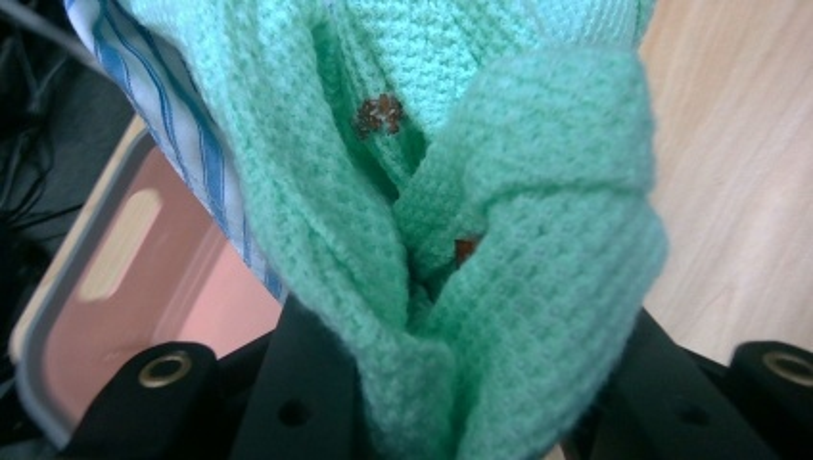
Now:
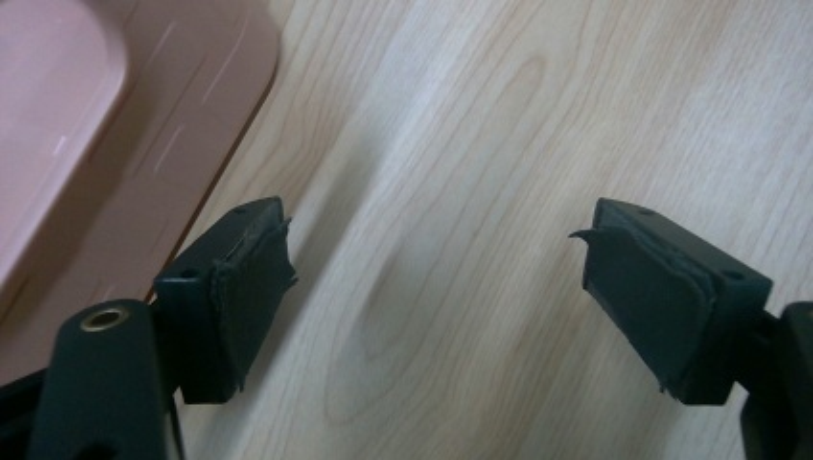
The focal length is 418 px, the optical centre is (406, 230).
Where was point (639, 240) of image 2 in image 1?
on the gripper
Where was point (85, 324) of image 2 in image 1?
on the gripper
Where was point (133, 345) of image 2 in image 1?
on the gripper
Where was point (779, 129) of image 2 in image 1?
out of view
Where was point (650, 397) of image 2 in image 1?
out of view
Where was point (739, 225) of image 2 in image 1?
out of view
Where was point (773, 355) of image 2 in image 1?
on the gripper
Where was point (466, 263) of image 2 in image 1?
out of view
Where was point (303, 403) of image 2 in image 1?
out of view
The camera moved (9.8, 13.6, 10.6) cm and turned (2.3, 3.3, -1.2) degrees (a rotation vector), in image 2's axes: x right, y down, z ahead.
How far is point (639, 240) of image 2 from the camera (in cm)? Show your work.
Match in image 1: it moves with the camera, so can't triangulate
Depth: about 8.0 cm
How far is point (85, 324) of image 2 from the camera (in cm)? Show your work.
Match in image 1: it moves with the camera, so can't triangulate
Depth: about 6.6 cm
